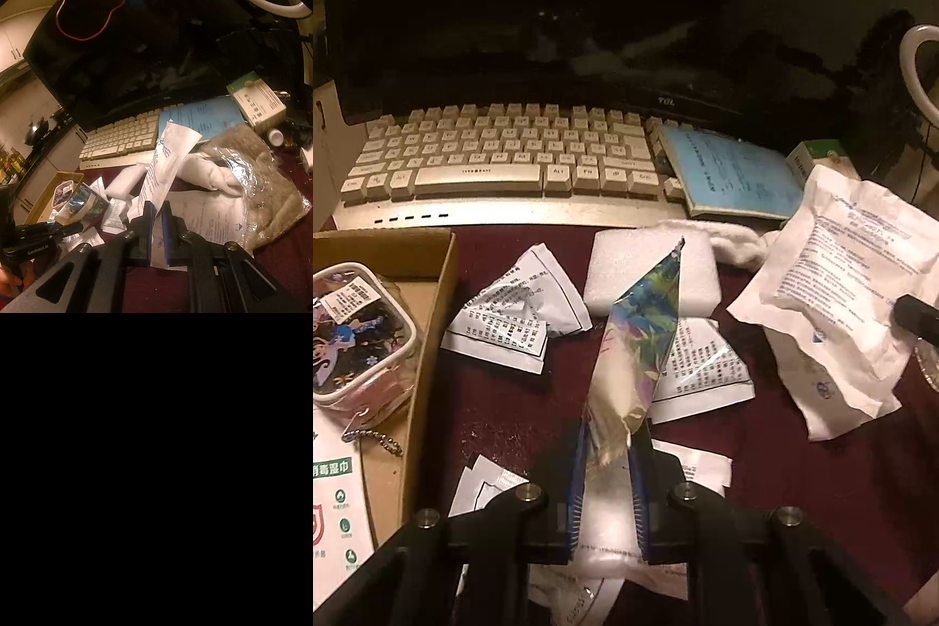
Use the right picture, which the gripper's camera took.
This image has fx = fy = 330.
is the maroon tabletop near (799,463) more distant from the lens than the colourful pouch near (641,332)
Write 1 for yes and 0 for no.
1

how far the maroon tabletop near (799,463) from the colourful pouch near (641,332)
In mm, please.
142

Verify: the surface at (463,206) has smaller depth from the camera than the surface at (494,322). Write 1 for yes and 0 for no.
0

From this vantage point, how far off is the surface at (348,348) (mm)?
113

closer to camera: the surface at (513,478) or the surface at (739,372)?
surface at (513,478)

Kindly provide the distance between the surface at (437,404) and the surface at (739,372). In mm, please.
161

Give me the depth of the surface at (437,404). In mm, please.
144

